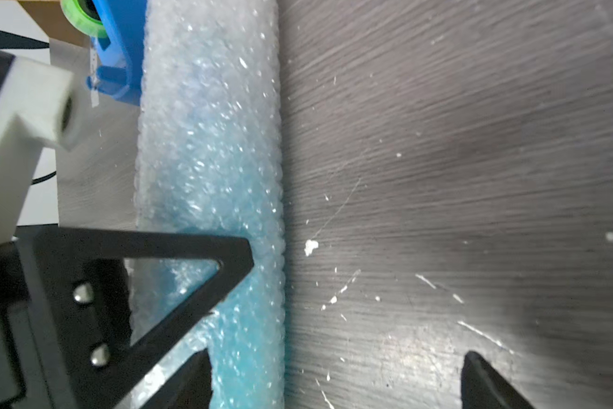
What three-part shift, in the hand's frame, reaches the bubble wrap at 210,74?
Left 0.068 metres, up 0.065 metres and forward 0.100 metres
How far are the pincers' tips from the bottle at 243,342?
0.078 metres
